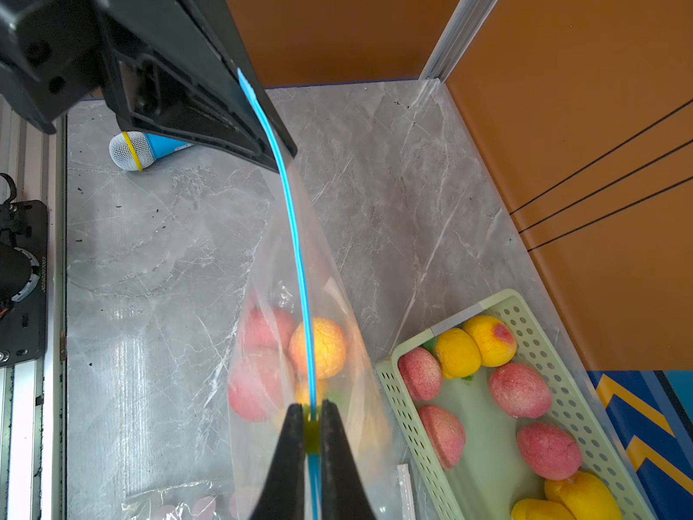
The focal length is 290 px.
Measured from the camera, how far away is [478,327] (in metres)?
0.42

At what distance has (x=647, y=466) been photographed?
1.606ft

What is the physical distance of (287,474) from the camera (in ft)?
0.22

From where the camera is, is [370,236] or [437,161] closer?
[370,236]

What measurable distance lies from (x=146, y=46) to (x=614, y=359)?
66.0 cm

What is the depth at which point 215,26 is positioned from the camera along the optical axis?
101mm

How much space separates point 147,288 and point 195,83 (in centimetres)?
34.8

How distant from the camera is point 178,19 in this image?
93 mm

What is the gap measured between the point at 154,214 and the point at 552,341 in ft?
2.11

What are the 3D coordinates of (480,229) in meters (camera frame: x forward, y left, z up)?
(0.547, -0.234, 0.052)

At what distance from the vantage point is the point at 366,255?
46.8 cm

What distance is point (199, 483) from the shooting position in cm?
31.7

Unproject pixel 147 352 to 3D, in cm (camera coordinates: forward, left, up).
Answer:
(34.1, 25.0, -10.8)

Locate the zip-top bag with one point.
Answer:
(273,279)

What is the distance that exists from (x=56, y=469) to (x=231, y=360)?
0.669ft

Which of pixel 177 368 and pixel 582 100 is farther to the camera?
pixel 582 100

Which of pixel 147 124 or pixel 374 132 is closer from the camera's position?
pixel 147 124

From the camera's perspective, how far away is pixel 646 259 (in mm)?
441
